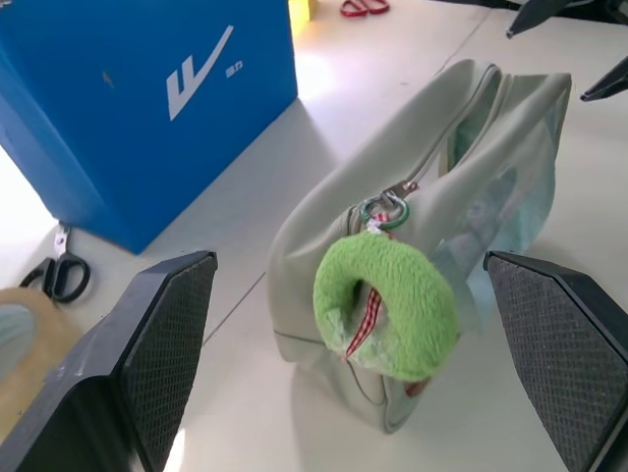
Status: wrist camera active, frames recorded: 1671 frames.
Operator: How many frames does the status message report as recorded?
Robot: 1671 frames
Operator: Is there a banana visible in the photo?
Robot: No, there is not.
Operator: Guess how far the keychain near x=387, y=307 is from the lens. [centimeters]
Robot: It's roughly 15.8 centimetres from the lens.
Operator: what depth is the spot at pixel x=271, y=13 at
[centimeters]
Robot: Looks like 44.0 centimetres.
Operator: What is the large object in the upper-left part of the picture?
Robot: It is a blue box with white markings.
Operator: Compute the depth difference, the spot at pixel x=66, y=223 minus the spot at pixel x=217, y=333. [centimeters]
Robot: by 8.7 centimetres
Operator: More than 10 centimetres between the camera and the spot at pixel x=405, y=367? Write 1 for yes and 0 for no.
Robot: 1
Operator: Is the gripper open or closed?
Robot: The gripper is open.
